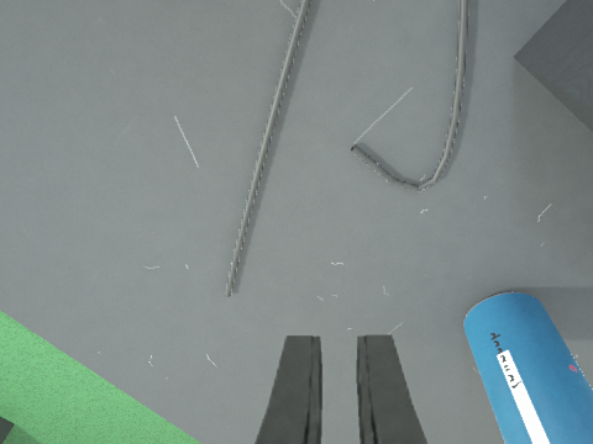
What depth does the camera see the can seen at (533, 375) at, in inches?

7.9 in

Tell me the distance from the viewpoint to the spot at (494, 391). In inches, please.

8.4 in

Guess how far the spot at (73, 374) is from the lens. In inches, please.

58.9 in

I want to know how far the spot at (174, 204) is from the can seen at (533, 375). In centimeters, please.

21.2 cm

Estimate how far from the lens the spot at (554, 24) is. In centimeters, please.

15.2 cm

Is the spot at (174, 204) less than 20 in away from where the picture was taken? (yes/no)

yes

